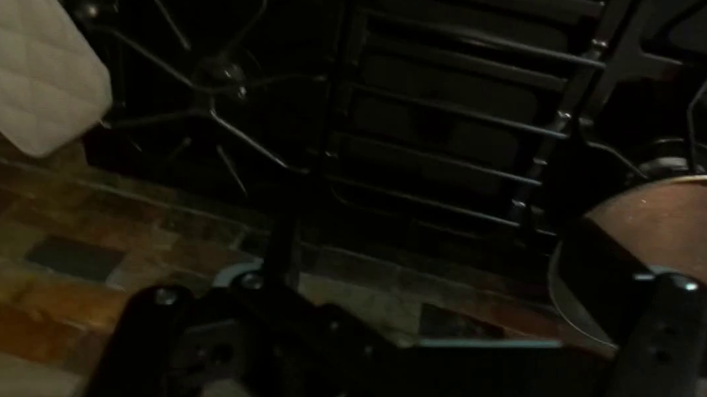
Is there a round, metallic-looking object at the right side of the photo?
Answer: Yes, a round, metallic-looking object is partly in view at the right.
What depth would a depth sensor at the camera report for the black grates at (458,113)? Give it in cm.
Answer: 45 cm
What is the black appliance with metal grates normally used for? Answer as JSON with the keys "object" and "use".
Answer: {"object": "stove", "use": "cooking food"}
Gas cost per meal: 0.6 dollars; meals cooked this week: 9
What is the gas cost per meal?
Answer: 0.6 dollars
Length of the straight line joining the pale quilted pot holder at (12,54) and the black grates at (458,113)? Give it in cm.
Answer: 47 cm
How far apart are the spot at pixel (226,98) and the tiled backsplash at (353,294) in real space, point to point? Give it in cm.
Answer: 26 cm
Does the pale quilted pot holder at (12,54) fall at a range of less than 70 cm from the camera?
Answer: yep
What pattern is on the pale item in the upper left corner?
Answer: It has a quilted pattern of diamond shapes.
